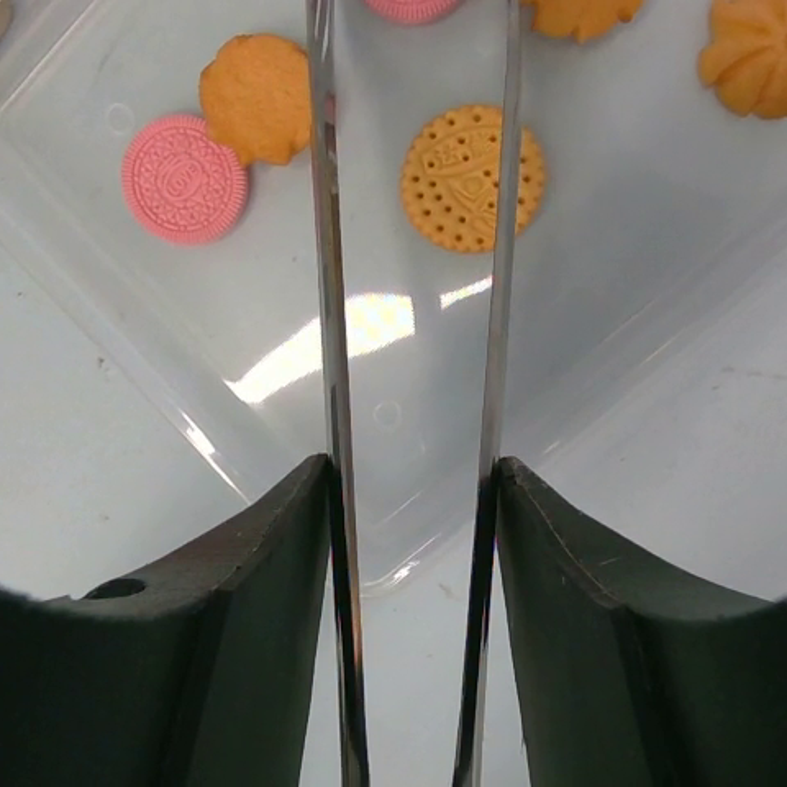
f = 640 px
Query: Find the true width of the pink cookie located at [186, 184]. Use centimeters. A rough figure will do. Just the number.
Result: 5
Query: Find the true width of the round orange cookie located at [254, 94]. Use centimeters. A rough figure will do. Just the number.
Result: 4
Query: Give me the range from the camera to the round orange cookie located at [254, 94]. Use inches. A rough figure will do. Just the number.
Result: 8
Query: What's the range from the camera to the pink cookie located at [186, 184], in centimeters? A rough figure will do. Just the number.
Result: 22
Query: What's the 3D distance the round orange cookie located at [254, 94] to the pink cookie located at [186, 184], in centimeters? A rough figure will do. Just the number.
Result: 4
